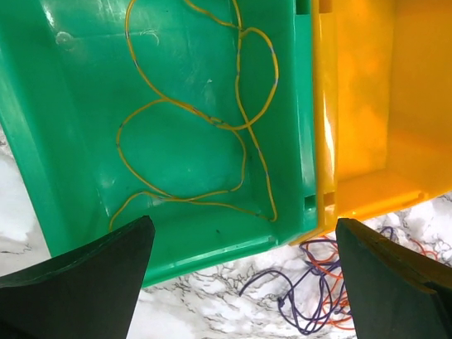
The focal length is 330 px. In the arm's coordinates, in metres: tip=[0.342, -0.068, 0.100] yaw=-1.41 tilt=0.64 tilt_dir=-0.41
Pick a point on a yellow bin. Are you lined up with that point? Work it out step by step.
Yellow bin: at (407, 108)
Going straight down, the gripper lands at: (206, 175)
Error right in the image ≈ 0.152 m
Error up in the image ≈ 0.040 m
Image right, in the arm's axes = (cos(yaw), sin(yaw)) = (cos(-1.41), sin(-1.41)) = (0.160, -0.987)
Image up, in the arm's axes = (-sin(yaw), cos(yaw)) = (0.987, 0.160)
Move = error right × image right + error up × image up = 0.152 × (0.160, -0.987) + 0.040 × (0.987, 0.160) = (0.064, -0.144) m
Target = tip + move = (0.342, -0.068) + (0.064, -0.144) = (0.406, -0.212) m
Distance to move = √(0.064² + (-0.144)²) = 0.158 m
Lined up (within 0.02 m)? 0.158 ≥ 0.02, so no
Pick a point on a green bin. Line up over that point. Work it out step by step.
Green bin: at (69, 148)
Going straight down, the gripper lands at: (206, 175)
Error right in the image ≈ -0.073 m
Error up in the image ≈ 0.033 m
Image right, in the arm's axes = (cos(yaw), sin(yaw)) = (cos(-1.41), sin(-1.41)) = (0.160, -0.987)
Image up, in the arm's axes = (-sin(yaw), cos(yaw)) = (0.987, 0.160)
Move = error right × image right + error up × image up = -0.073 × (0.160, -0.987) + 0.033 × (0.987, 0.160) = (0.021, 0.077) m
Target = tip + move = (0.342, -0.068) + (0.021, 0.077) = (0.363, 0.009) m
Distance to move = √(0.021² + 0.077²) = 0.080 m
Lined up to begin with (within 0.02 m)? 0.080 ≥ 0.02, so no
